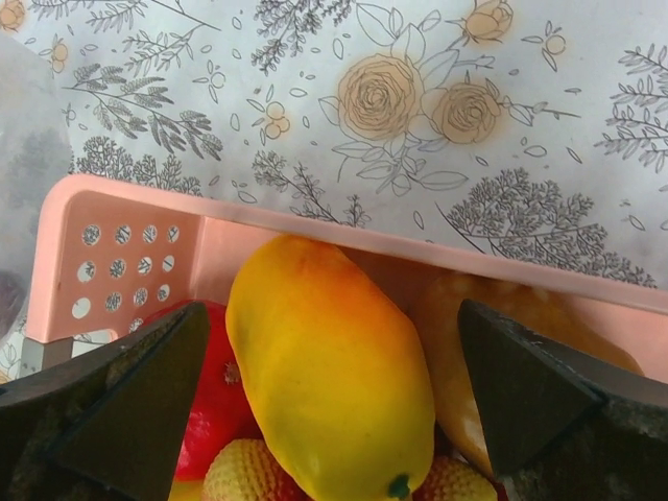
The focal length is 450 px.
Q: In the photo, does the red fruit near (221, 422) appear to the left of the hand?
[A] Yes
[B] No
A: A
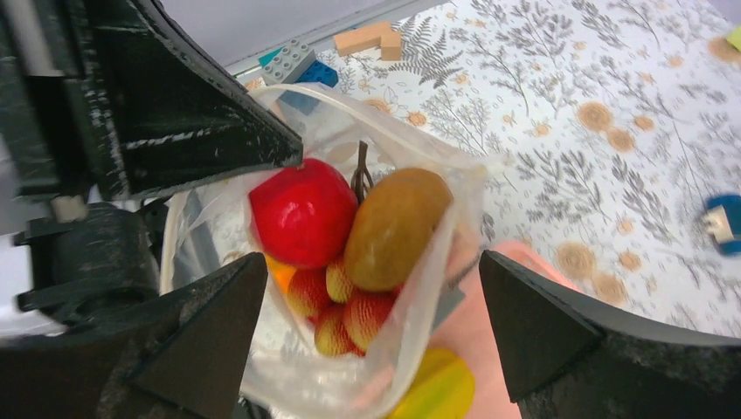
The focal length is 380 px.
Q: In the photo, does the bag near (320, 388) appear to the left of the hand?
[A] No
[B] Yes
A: B
